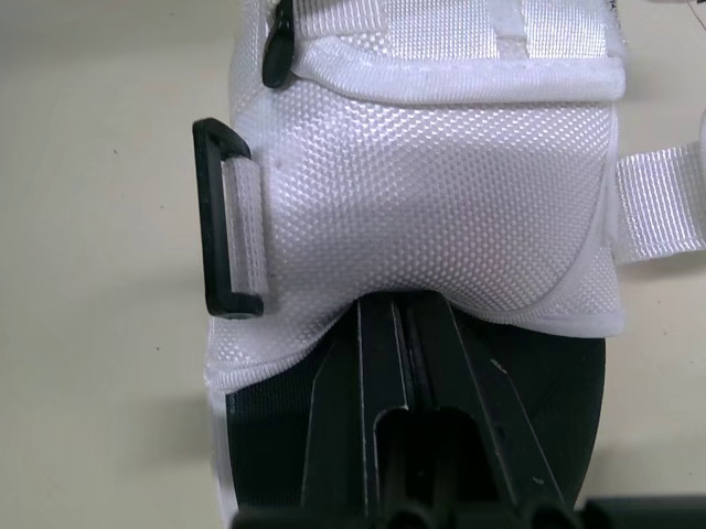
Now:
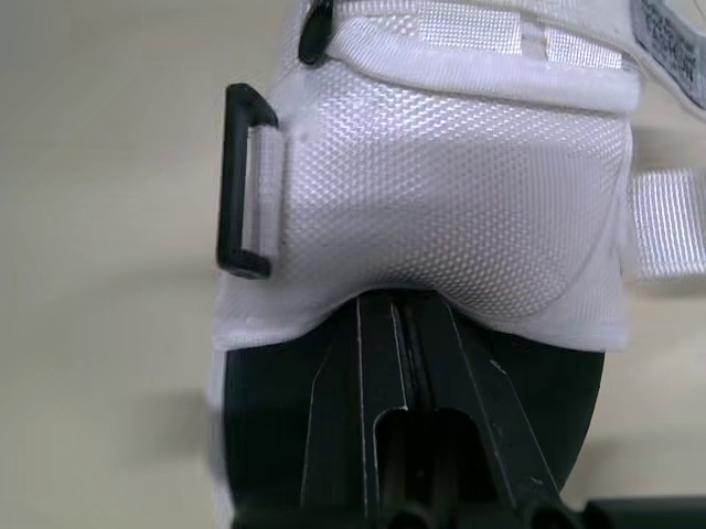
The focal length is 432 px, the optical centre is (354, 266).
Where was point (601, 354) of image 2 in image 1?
[601, 340]
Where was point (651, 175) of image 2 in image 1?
[638, 155]
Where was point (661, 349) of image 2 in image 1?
[660, 335]
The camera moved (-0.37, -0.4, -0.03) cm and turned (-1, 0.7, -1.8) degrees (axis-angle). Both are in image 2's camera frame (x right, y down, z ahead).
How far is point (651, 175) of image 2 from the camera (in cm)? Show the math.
In image 1: (638, 155)
Lens distortion: small
Corrected for the turn = (638, 155) rotated by (1, -0.7, 1.8) degrees = (635, 157)
Shift in y = 157 - 175 = -18 px
Pixels from centre = 157 - 266 = -109 px
Depth = (focal length * move down - pixels from centre * move ahead) / shift = (432 * (-0.4) - (-109) * (-0.03)) / (-18) = (-172.8 - 3.27) / (-18) = -176.07 / (-18) = 9.8 cm
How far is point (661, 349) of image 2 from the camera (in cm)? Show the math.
In image 1: (660, 335)
Lens distortion: small
Corrected for the turn = (660, 335) rotated by (1, -0.7, 1.8) degrees = (649, 336)
Shift in y = 336 - 349 = -13 px
Pixels from centre = 336 - 266 = 70 px
Depth = (focal length * move down - pixels from centre * move ahead) / shift = (432 * (-0.4) - 70 * (-0.03)) / (-13) = (-172.8 - (-2.1)) / (-13) = -170.7 / (-13) = 13.1 cm
